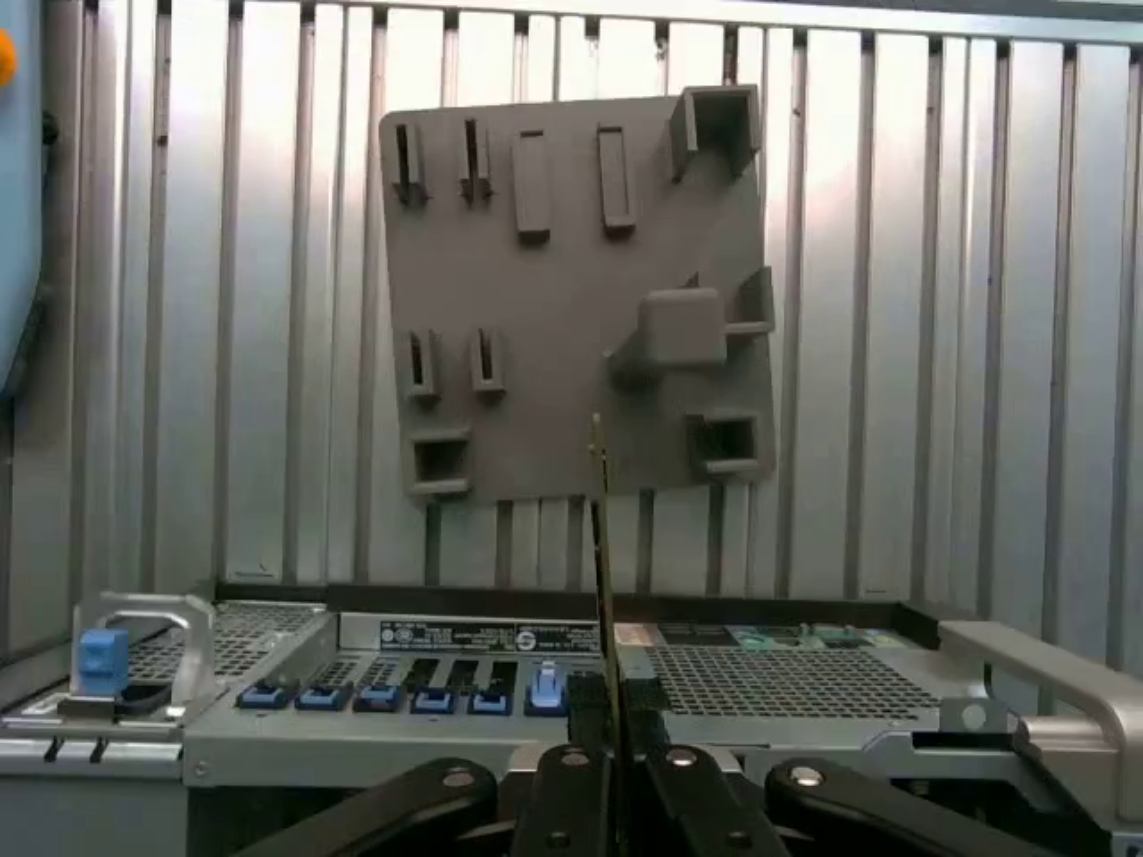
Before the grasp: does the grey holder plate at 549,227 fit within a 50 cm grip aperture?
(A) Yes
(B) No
A
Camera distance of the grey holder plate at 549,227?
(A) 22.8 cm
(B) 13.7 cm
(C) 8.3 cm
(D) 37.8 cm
D
